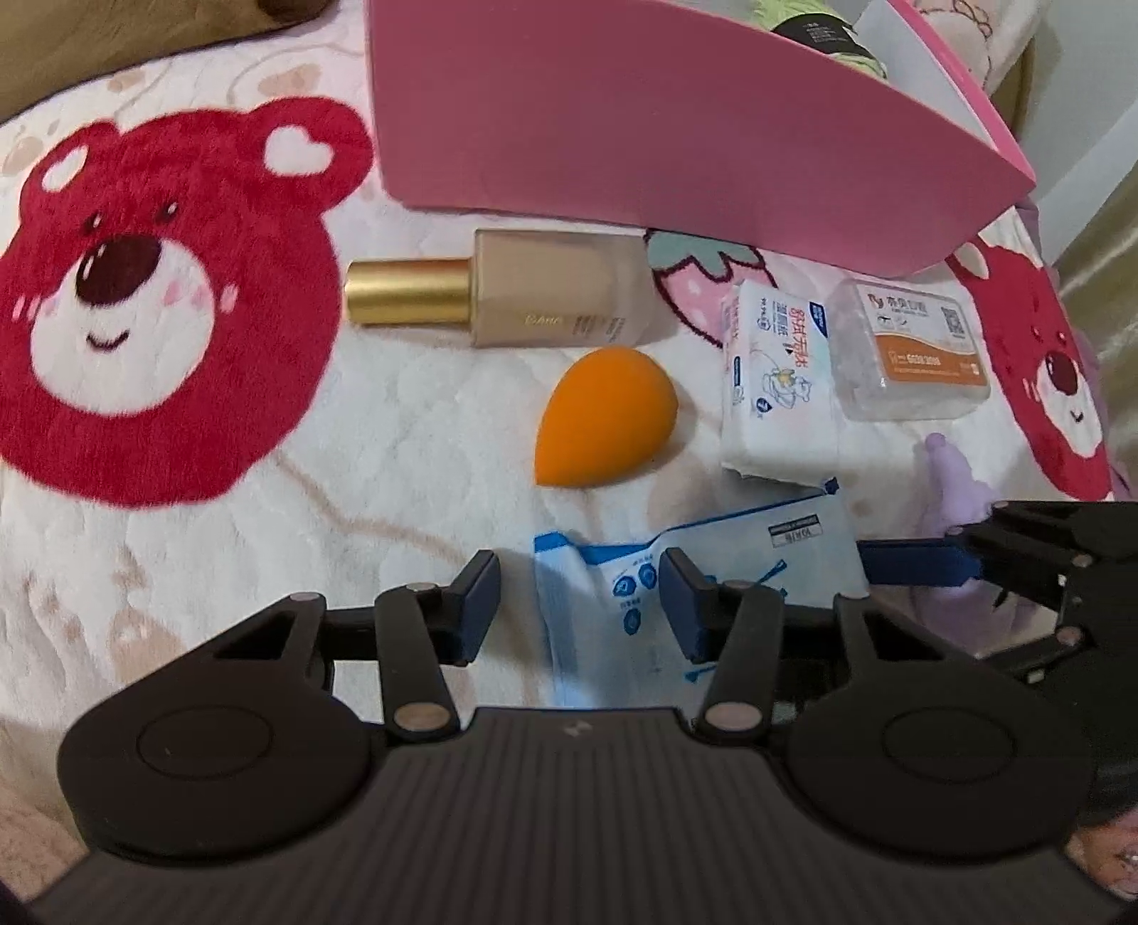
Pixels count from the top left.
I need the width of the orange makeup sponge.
About 4.2 centimetres.
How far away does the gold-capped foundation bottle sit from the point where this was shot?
Close to 17.7 centimetres.
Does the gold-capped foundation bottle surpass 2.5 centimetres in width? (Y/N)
Y.
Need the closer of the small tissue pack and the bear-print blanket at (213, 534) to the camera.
The bear-print blanket, I think.
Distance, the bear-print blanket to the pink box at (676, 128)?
Somewhere around 21.1 centimetres.
